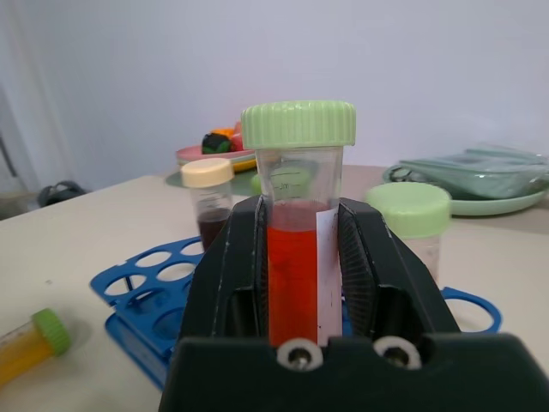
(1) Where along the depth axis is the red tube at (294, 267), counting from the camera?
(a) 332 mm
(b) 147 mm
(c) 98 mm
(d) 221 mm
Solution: c
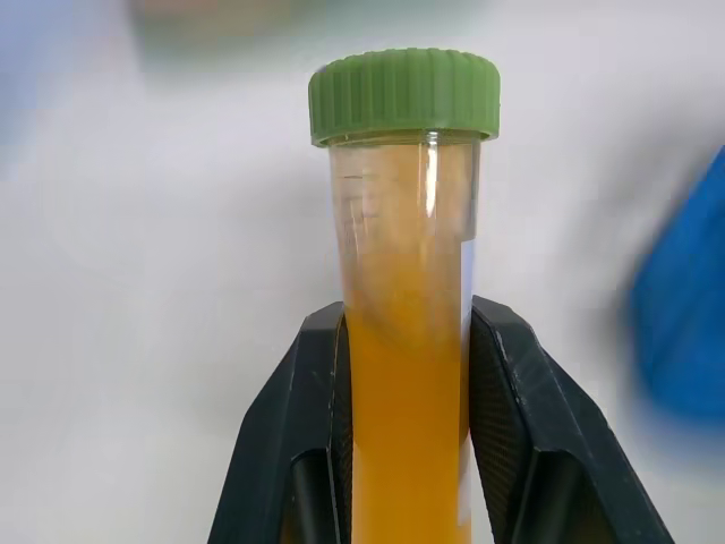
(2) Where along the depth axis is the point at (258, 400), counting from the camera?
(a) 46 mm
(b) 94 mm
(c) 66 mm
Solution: c
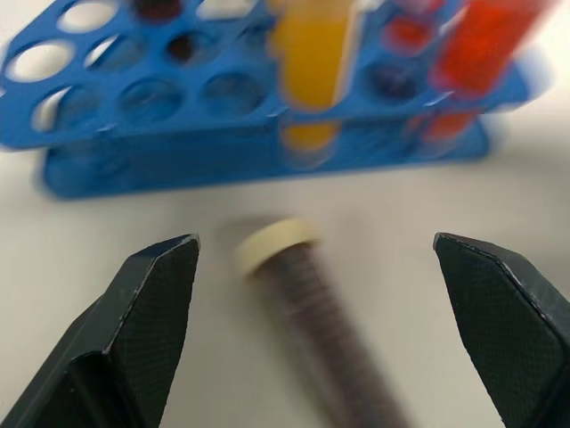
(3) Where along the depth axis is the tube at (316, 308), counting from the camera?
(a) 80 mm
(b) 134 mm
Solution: b
